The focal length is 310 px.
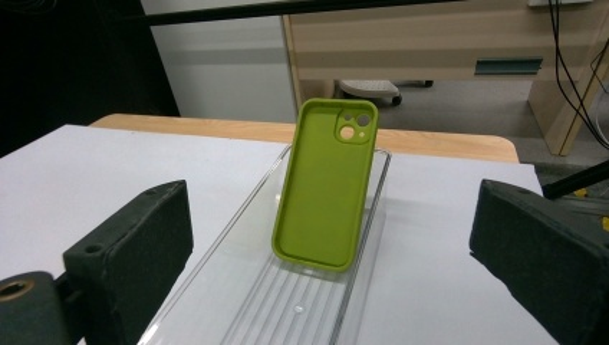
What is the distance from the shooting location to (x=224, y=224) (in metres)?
0.336

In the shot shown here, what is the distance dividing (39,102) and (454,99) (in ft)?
6.809

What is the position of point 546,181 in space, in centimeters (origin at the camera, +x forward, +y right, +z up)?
(122.3, 96.4, -3.6)

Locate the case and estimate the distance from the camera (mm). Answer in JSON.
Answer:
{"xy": [325, 187], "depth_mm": 284}

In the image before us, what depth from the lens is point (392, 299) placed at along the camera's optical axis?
240mm

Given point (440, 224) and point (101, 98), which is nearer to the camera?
point (440, 224)

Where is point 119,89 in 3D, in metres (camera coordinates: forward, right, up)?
(1.499, -0.886, 0.402)

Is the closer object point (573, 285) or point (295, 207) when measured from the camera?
point (573, 285)

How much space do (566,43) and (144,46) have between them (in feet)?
5.597

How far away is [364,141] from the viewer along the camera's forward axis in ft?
0.934

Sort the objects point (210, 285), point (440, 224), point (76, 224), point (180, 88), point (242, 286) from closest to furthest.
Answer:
point (210, 285) → point (242, 286) → point (440, 224) → point (76, 224) → point (180, 88)

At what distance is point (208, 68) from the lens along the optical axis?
1.678m

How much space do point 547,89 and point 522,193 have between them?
1801mm

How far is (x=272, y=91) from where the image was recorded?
1627mm

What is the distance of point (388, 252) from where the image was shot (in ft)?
0.912

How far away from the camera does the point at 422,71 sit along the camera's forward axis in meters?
1.327

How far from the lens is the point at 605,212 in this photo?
100.9 centimetres

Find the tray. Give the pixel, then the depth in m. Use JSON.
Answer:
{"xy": [302, 305], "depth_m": 0.246}

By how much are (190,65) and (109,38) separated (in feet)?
1.363
